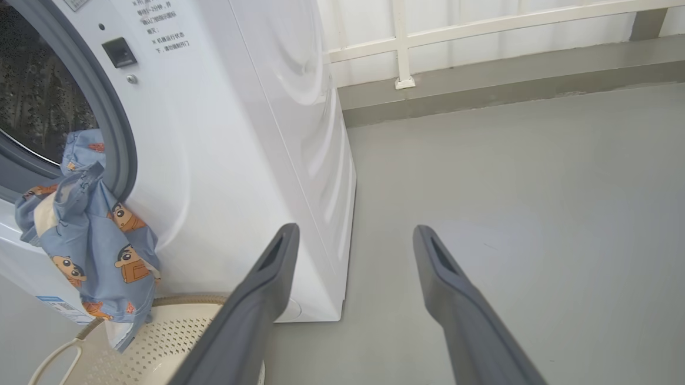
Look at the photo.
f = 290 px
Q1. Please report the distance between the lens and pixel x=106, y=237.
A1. 329 mm

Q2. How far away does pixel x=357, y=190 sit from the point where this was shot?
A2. 682 mm

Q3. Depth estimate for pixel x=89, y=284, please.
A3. 334 mm

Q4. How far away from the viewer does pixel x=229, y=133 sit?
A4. 238 mm

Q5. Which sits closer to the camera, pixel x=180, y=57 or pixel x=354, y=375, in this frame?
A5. Pixel x=180, y=57

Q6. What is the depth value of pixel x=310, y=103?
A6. 388 mm

